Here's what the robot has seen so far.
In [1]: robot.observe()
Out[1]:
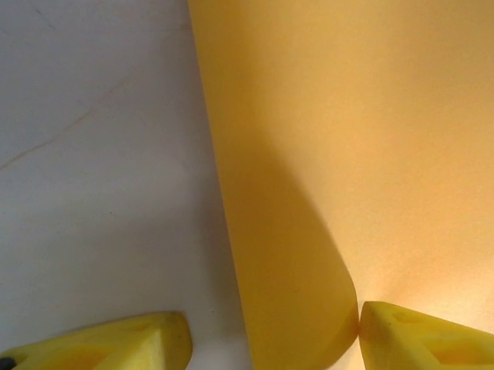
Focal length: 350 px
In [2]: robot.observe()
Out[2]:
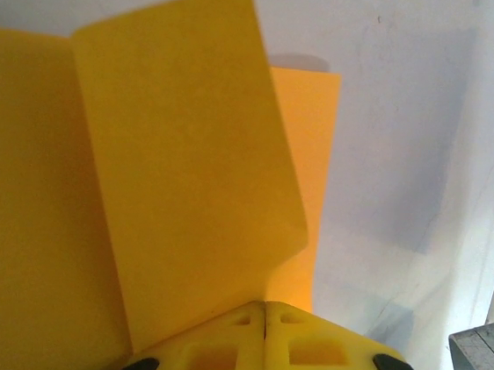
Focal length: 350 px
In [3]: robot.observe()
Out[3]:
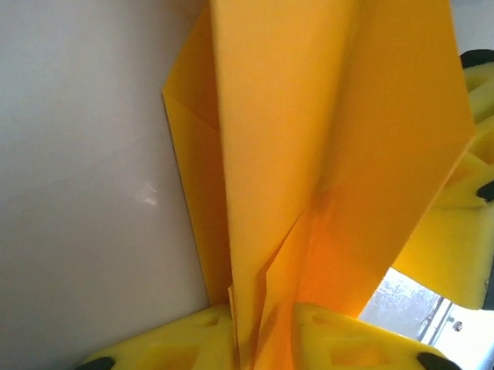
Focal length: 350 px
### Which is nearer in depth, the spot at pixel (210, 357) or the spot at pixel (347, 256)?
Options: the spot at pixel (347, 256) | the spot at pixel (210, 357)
the spot at pixel (210, 357)

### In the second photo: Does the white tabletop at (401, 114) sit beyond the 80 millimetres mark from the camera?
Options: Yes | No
Yes

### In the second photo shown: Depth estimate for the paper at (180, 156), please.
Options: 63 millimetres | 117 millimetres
63 millimetres

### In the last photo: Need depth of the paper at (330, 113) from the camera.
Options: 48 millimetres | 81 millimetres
81 millimetres

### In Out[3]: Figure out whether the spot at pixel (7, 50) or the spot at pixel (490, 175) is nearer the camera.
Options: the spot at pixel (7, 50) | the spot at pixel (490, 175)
the spot at pixel (7, 50)

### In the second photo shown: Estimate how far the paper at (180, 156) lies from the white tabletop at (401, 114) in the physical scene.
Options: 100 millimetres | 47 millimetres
100 millimetres

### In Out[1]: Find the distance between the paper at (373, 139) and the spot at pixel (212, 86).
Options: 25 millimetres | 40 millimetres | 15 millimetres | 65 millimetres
40 millimetres

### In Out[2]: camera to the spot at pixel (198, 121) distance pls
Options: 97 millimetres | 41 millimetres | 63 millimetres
63 millimetres

